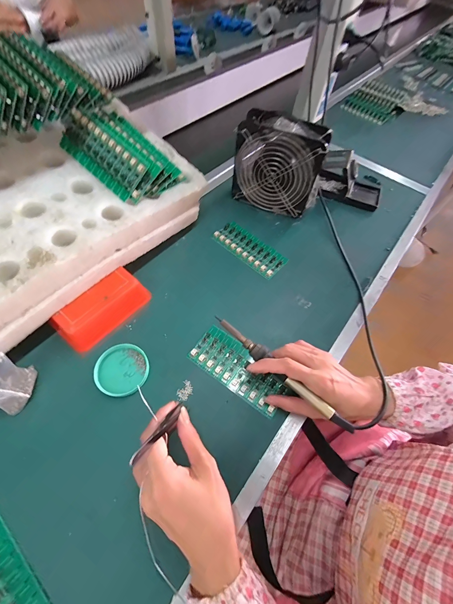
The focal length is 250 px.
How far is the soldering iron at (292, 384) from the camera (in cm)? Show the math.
Edge pixels: (216, 318), (354, 431)
Actual span across the line of sight ≈ 21.9 cm
Span in pixels = √((354 − 216)² + (431 − 318)²) = 178 px
Distance from the camera = focal length × actual span ÷ span in pixels = 250 × 21.9 ÷ 178 = 30.8 cm
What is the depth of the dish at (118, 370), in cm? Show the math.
Edge pixels: (93, 370), (149, 370)
Actual span across the line of sight ≈ 7.4 cm
Span in pixels = 149 − 93 = 56 px
Distance from the camera = focal length × actual span ÷ span in pixels = 250 × 7.4 ÷ 56 = 33.0 cm
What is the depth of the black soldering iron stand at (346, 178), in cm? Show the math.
Edge pixels: (351, 149), (351, 206)
Actual span across the line of sight ≈ 11.9 cm
Span in pixels = 206 − 149 = 57 px
Distance from the camera = focal length × actual span ÷ span in pixels = 250 × 11.9 ÷ 57 = 52.2 cm
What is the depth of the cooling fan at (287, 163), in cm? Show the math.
Edge pixels: (289, 115), (259, 208)
Actual span across the line of sight ≈ 18.3 cm
Span in pixels = √((289 − 259)² + (208 − 115)²) = 98 px
Distance from the camera = focal length × actual span ÷ span in pixels = 250 × 18.3 ÷ 98 = 46.7 cm
